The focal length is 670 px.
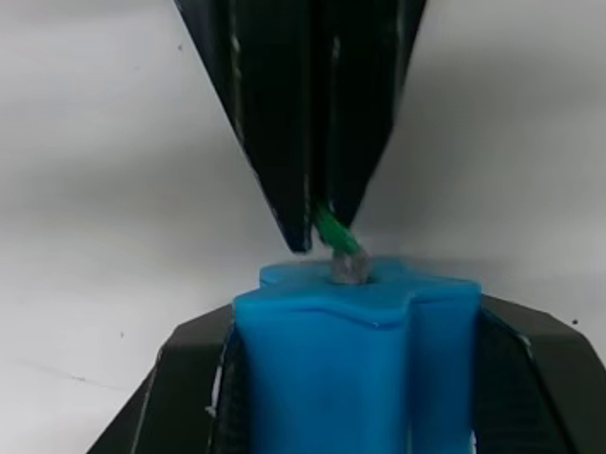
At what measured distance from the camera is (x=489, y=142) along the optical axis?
0.106 m

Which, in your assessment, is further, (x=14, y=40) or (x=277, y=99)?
(x=14, y=40)

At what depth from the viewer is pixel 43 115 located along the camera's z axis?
0.339 ft

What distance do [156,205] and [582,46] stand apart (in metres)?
0.072

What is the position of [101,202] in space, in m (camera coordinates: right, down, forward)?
(-0.031, -0.004, 0.104)

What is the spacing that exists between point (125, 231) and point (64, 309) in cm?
1.6

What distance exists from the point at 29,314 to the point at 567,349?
7.8 cm

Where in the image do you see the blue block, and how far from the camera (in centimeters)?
(354, 388), 7.8 centimeters

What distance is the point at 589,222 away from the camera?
0.109 m

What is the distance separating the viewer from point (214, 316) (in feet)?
0.283

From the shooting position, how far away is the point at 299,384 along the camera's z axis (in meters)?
0.082

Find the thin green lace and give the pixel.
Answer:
(337,229)

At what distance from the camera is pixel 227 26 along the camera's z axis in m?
0.071

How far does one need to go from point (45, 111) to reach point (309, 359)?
0.188 feet

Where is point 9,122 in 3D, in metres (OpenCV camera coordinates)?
(-0.045, -0.016, 0.103)

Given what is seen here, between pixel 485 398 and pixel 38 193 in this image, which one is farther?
pixel 38 193

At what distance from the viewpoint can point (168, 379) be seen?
0.071 meters

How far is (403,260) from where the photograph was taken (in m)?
0.105
